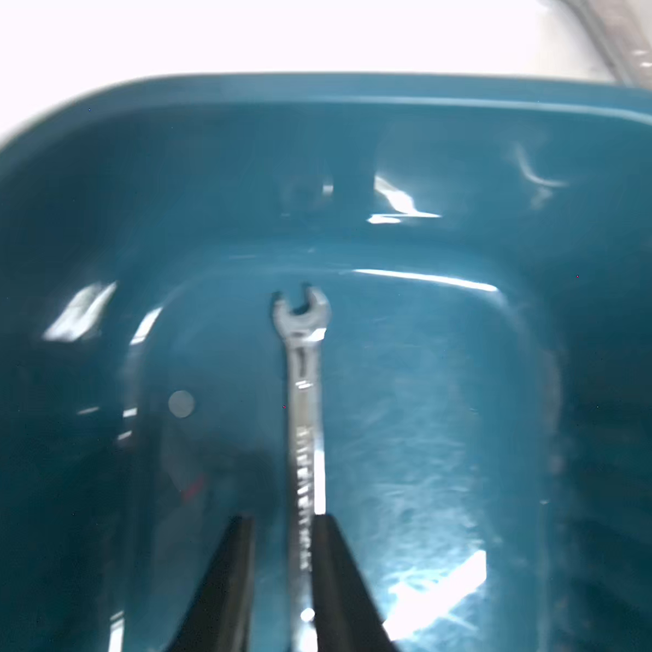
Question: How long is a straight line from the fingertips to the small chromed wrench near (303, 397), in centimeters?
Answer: 3.5

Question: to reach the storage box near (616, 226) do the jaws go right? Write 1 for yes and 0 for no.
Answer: 1

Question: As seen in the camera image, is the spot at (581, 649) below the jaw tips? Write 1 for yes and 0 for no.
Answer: 1

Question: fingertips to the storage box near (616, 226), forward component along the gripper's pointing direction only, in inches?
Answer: 0.7

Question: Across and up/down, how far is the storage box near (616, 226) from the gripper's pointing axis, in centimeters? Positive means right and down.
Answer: [7.3, -6.9]

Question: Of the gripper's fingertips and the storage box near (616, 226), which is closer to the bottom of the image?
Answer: the gripper's fingertips

